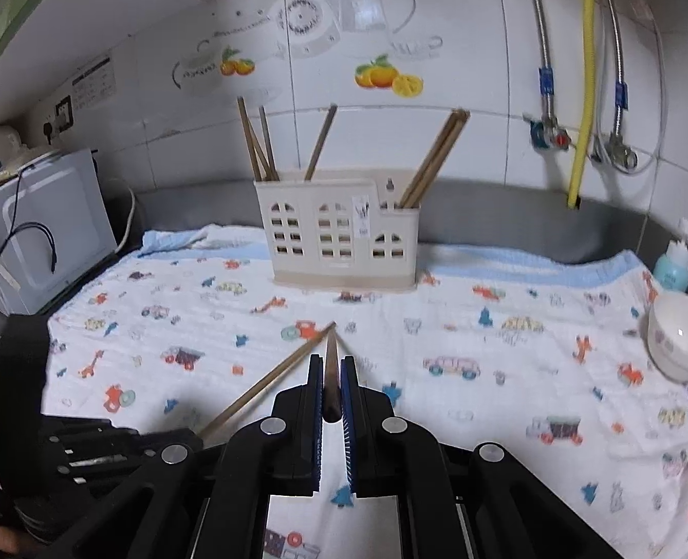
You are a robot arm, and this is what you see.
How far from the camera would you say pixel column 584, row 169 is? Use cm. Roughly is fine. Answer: Looks like 38 centimeters.
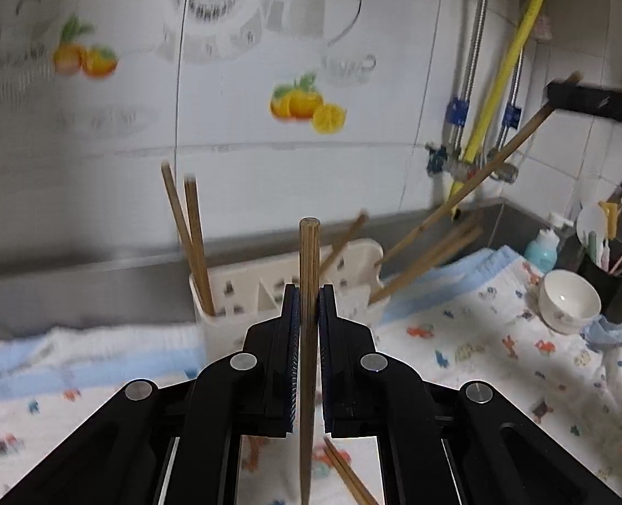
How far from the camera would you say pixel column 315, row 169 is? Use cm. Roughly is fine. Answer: Looks like 41 centimeters.
